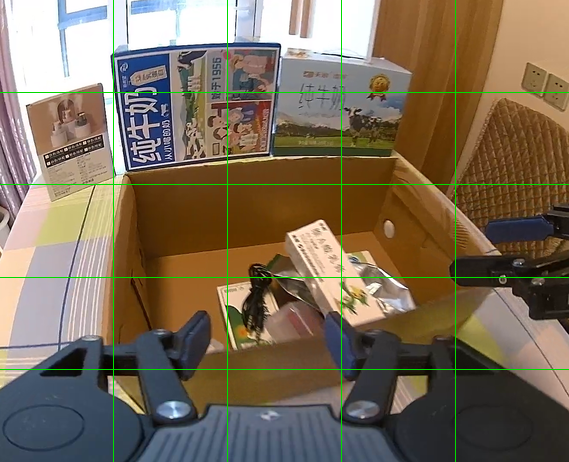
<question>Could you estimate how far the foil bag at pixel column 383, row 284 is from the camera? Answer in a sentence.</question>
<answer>It's roughly 12 inches from the lens.</answer>
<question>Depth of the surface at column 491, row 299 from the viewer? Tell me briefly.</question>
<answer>Depth: 15 inches.</answer>
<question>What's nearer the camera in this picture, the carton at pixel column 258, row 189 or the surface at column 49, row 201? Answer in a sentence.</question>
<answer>The carton at pixel column 258, row 189 is the nearer one.</answer>
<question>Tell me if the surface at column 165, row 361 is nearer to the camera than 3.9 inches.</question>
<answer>yep</answer>
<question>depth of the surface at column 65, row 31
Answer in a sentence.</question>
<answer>I'd say 75 inches.</answer>
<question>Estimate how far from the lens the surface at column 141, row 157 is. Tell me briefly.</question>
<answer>21 inches, roughly.</answer>
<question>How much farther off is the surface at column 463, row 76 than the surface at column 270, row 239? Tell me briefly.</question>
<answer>Something like 14 inches.</answer>
